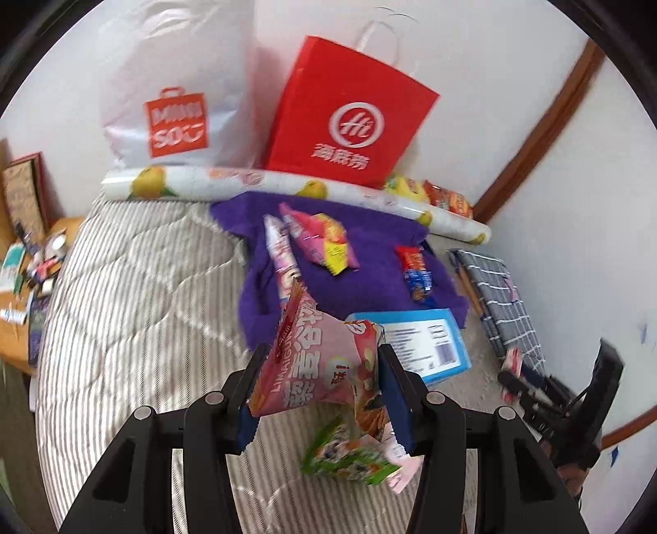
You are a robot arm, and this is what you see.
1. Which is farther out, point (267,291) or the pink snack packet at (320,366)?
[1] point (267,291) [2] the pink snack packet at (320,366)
1
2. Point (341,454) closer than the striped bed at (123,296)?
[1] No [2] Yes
2
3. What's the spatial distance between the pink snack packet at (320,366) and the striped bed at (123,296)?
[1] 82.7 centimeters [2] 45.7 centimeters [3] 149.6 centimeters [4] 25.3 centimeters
4
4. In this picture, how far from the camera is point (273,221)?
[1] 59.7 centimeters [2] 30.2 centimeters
2
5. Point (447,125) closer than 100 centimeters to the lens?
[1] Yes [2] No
1
